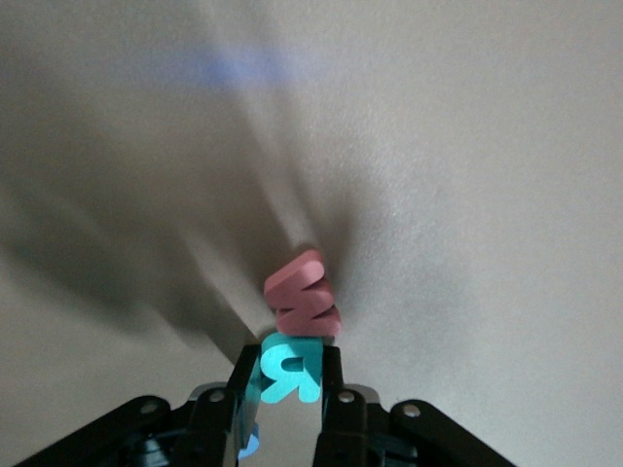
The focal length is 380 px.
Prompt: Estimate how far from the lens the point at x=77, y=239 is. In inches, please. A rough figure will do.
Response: 5 inches

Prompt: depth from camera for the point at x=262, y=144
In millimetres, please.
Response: 116 millimetres

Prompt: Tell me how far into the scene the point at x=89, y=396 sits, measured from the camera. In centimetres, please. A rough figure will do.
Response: 16 centimetres

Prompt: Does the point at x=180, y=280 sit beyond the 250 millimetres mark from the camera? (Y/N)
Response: N

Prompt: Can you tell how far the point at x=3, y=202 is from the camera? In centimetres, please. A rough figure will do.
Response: 12 centimetres

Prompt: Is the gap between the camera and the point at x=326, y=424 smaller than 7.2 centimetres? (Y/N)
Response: N

